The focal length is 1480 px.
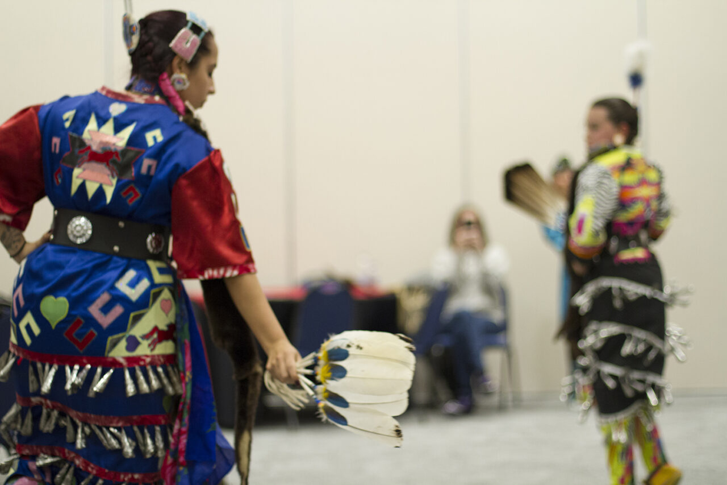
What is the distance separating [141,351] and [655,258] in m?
2.54

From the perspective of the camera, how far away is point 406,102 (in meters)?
10.6

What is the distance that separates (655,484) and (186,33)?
256 centimetres

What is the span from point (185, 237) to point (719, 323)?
8580 mm

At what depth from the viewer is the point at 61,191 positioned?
274cm

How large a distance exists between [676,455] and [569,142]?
4625mm

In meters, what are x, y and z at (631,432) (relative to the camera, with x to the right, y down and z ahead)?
(0.86, 0.61, 4.77)

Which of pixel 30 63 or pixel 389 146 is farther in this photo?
pixel 389 146

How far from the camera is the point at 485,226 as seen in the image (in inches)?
421

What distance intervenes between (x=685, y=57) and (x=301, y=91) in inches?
113

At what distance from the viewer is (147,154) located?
8.73ft

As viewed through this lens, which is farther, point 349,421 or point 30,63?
point 30,63

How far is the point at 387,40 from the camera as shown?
10.6 meters

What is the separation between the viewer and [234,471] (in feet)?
20.1

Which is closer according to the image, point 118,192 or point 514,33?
point 118,192

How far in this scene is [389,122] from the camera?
1055 cm

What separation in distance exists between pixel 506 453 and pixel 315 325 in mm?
1452

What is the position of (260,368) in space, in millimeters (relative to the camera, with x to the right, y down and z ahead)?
(-209, 256, 3016)

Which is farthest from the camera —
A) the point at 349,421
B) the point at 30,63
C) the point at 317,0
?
the point at 317,0

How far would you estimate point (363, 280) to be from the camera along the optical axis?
987 centimetres

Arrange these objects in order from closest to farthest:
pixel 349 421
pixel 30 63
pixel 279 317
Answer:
pixel 349 421 → pixel 30 63 → pixel 279 317

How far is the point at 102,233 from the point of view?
8.86ft

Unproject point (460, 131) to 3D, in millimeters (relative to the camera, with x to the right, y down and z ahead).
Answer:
(706, -802, 10711)
